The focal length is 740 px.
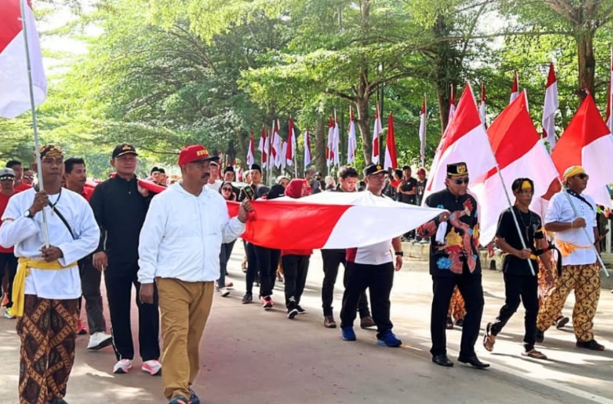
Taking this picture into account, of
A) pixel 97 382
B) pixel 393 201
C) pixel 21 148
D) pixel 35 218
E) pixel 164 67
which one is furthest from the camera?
pixel 164 67

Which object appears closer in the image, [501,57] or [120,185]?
[120,185]

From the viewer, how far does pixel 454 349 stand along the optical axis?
24.8ft

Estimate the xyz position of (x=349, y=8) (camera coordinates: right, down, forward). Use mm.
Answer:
(1223, -5449, 20844)

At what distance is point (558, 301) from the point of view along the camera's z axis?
7.74 m

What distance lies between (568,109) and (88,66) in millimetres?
23745

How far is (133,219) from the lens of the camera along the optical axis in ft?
21.4

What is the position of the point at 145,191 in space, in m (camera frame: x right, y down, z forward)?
(-1.46, -0.10, 6.71)

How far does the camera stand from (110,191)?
6496 mm

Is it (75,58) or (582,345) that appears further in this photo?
(75,58)

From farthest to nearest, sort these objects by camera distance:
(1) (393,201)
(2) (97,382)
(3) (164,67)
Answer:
(3) (164,67)
(1) (393,201)
(2) (97,382)

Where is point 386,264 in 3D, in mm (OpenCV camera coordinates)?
(825, 643, 7633)

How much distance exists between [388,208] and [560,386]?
2.13m

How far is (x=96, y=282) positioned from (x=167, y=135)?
27.9 m

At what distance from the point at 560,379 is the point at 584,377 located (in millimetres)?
264

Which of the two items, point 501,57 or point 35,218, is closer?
point 35,218

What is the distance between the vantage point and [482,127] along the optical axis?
25.0 feet

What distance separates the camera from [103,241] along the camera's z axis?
6.47 m

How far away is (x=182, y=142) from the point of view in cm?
3541

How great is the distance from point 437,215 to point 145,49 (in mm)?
30505

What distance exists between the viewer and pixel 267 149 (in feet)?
101

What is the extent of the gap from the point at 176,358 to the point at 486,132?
4.76 m

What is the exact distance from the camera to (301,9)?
18.9 m
